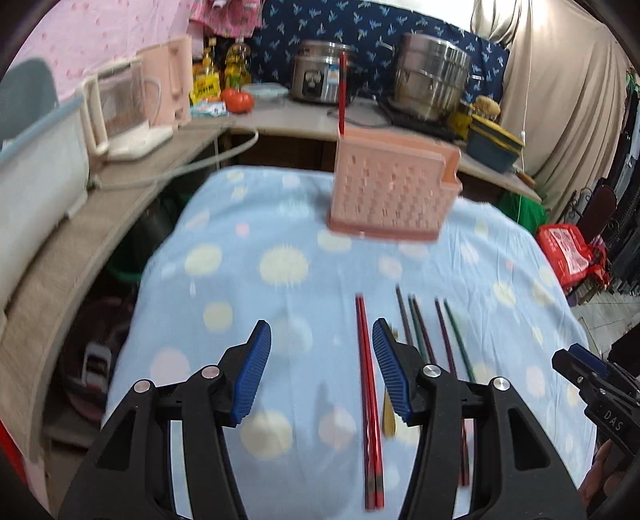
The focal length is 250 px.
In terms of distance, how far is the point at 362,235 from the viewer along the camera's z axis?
36.6 cm

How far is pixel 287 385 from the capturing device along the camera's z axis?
0.210 meters

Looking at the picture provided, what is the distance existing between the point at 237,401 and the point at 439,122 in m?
0.966

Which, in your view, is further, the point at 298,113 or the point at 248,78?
the point at 248,78

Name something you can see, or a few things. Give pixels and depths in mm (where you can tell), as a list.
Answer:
- pink perforated utensil holder [392, 196]: 316 mm
- pink kettle [168, 80]: 374 mm
- blender jug [119, 107]
- counter [279, 119]: 634 mm
- blue dotted cloth [248, 288]: 280 mm

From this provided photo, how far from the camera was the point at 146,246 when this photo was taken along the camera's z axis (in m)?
0.480

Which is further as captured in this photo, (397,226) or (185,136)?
(185,136)

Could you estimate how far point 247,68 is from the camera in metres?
0.738

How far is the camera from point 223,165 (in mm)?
746

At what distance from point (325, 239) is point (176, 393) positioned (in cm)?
30.3

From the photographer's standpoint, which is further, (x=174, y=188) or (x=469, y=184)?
(x=469, y=184)

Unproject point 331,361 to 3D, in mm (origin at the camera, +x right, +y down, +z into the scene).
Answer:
(11, 102, 233)

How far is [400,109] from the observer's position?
2.393ft

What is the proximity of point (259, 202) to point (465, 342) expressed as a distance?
359mm

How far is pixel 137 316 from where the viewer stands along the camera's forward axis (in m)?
0.236

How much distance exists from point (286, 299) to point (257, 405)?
0.124 m

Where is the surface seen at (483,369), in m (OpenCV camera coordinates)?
(0.199, 0.134, 0.230)

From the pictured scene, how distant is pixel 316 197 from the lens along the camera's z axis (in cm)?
40.3
